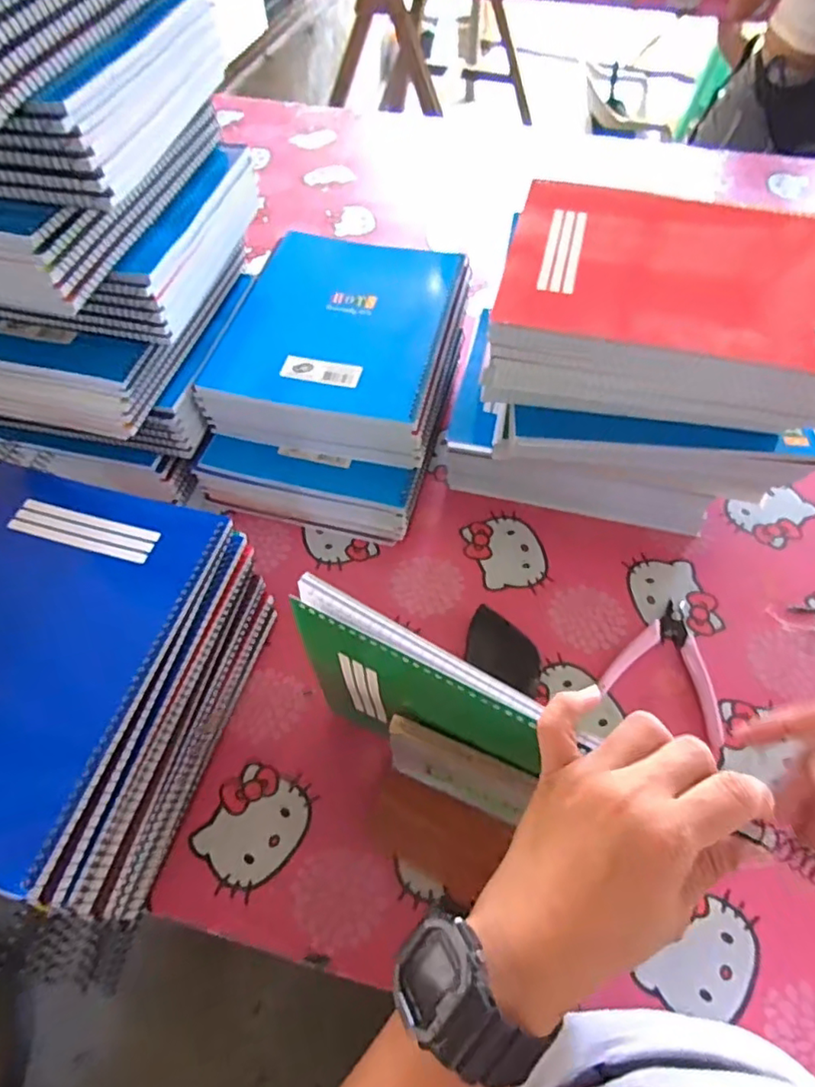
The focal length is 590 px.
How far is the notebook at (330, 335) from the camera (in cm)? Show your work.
Opposite edges: (199, 407), (464, 258)
Physical size ≈ 29.7 cm
Apparent size = √((464 − 199)² + (407 − 258)²) = 304 px
Depth = focal length × physical size ÷ apparent size = 590 × 29.7 ÷ 304 = 57.6 cm
